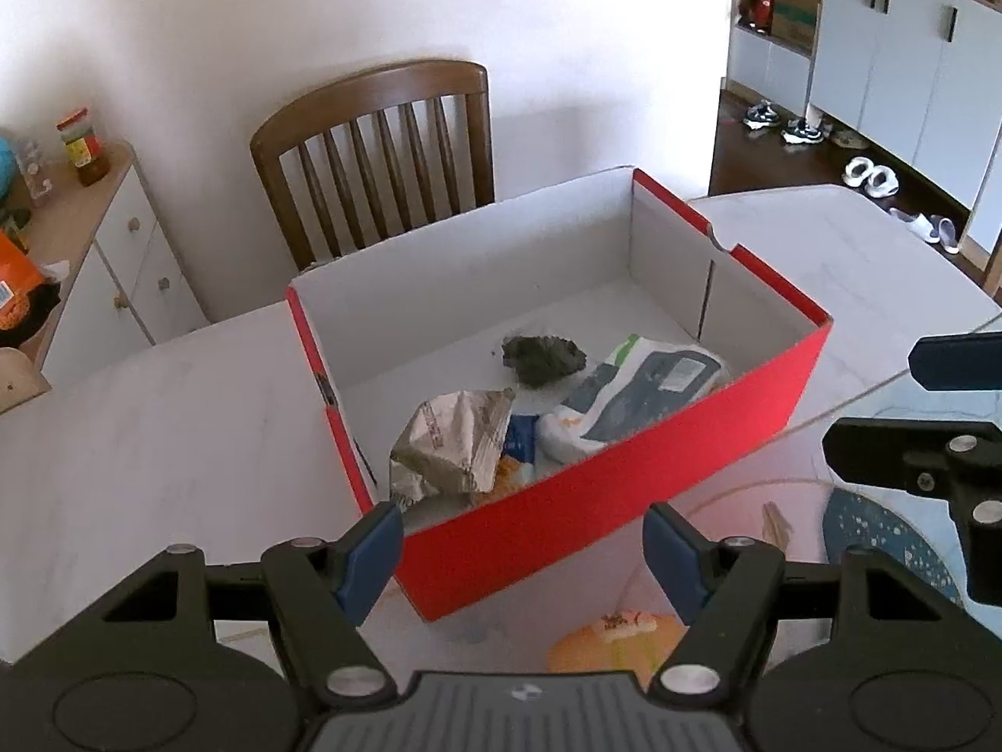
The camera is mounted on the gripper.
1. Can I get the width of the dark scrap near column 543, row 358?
Approx. 3.6 centimetres.
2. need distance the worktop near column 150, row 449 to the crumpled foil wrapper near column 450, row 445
Approx. 28.2 centimetres.
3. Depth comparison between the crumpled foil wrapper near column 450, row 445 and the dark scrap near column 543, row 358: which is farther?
The dark scrap.
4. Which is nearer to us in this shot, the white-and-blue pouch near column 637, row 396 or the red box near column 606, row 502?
The red box.
